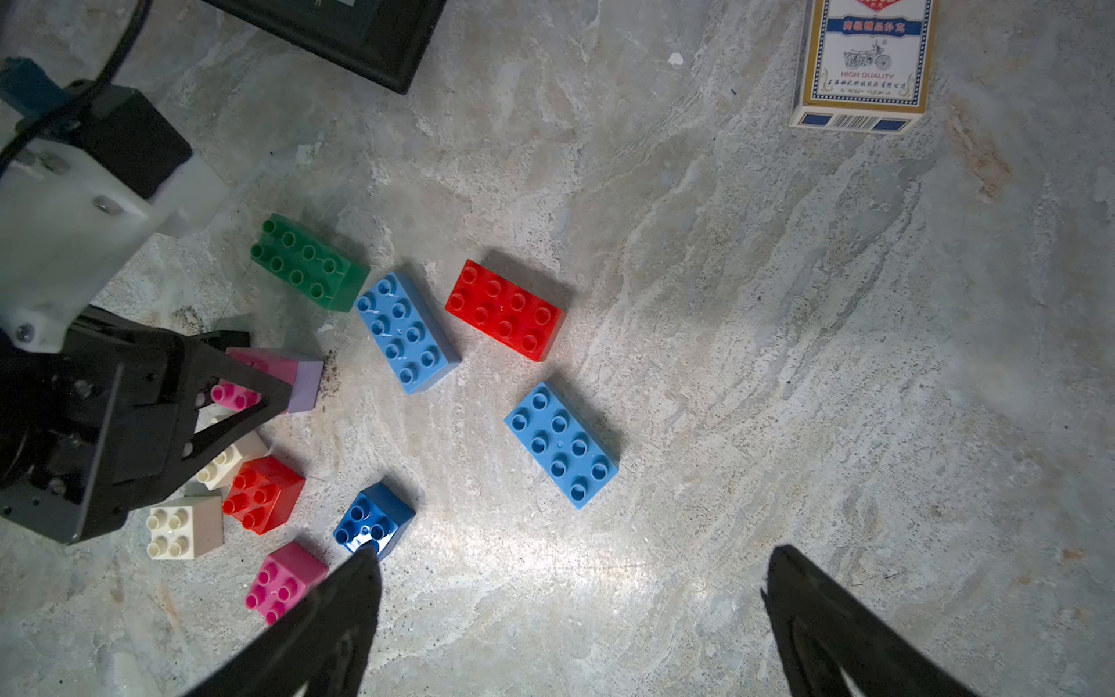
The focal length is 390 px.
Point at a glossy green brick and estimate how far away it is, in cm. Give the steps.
Location: (288, 250)
Opposite edges: (294, 286), (321, 242)
Size in the image = sqrt((321 - 294)^2 + (286 - 242)^2) = 52 px
Physical size: about 3.1 cm
Depth = focal length * physical size / size in the image = 390 * 3.1 / 52 = 23.2 cm
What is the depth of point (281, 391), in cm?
22.7
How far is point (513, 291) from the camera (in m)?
0.221
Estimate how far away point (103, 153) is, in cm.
14.8
